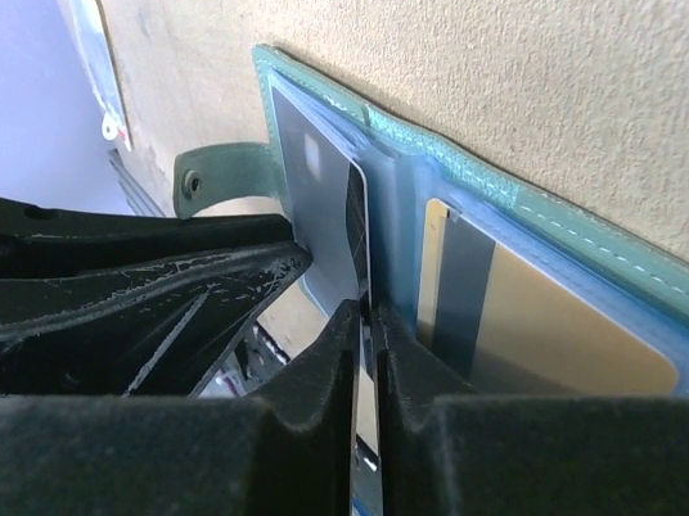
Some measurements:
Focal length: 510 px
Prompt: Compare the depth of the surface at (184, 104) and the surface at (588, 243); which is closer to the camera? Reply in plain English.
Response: The surface at (588, 243) is in front.

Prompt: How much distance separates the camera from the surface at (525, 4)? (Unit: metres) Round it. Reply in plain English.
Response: It's 0.07 m away.

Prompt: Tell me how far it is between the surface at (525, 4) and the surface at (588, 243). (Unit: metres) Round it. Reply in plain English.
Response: Best guess: 0.04 m.

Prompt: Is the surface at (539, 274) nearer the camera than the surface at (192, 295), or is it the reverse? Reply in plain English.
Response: The surface at (539, 274) is closer.

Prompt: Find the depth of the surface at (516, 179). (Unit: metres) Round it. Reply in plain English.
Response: It's 0.09 m away.

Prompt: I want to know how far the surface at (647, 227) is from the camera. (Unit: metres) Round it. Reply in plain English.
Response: Somewhere near 0.07 m.

